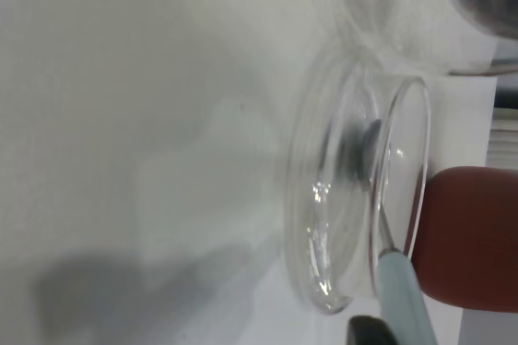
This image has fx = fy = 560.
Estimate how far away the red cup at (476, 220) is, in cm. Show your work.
Real span ≈ 9.0 cm
Endpoints: (476, 167), (476, 309)
Span in the image = 309 − 167 = 142 px
Depth = focal length × real span / span in the image = 560 × 9.0 / 142 = 35.5 cm
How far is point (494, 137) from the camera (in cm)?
134.8
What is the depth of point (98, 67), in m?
0.089
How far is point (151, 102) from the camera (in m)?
0.103
